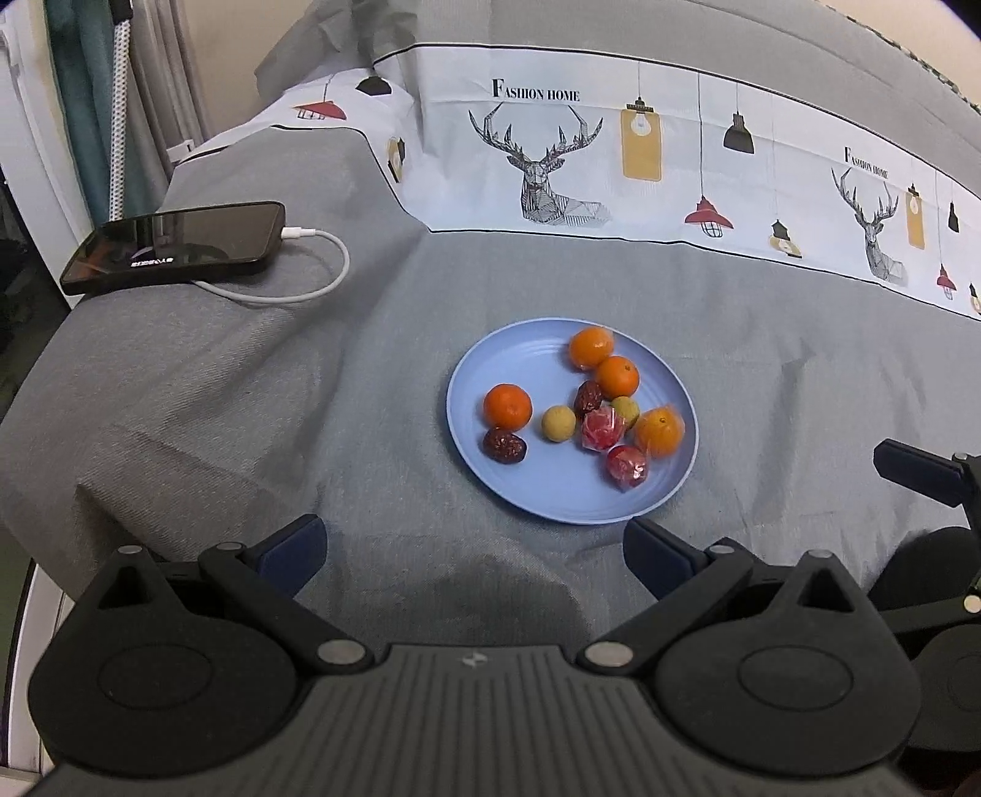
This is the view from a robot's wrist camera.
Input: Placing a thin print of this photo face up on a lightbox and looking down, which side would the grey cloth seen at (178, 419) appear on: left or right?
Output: left
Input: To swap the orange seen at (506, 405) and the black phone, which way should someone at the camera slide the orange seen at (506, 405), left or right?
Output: left
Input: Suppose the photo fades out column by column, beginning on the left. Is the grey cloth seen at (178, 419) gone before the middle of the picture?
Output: yes
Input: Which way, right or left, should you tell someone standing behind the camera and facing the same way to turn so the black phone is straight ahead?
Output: left
